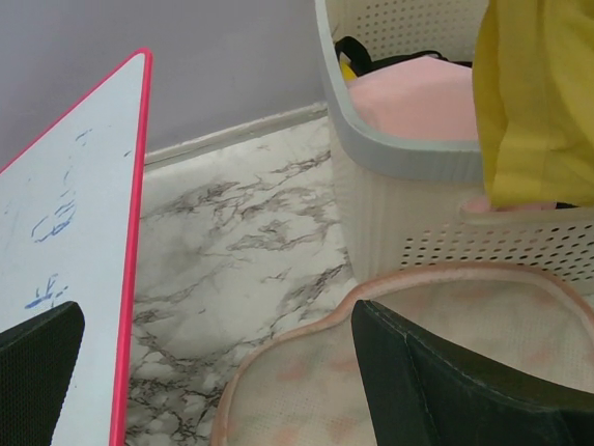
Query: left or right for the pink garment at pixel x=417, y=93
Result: Right.
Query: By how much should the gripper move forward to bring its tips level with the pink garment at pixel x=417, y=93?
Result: 0.258 m.
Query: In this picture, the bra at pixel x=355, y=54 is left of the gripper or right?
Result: Right.
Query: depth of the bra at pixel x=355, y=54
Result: 0.453 m.
